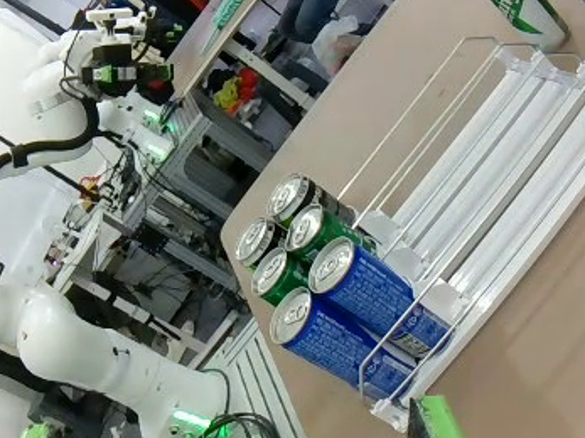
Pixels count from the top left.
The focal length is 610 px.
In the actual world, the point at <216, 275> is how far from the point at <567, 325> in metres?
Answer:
2.51 metres
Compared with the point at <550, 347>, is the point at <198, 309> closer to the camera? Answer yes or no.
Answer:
no
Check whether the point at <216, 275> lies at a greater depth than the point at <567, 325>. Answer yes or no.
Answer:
yes
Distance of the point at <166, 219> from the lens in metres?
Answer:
2.96 metres
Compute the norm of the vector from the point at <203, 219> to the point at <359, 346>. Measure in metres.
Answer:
2.56 metres
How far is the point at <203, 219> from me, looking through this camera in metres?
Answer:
3.00 metres
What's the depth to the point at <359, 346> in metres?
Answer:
0.49 metres
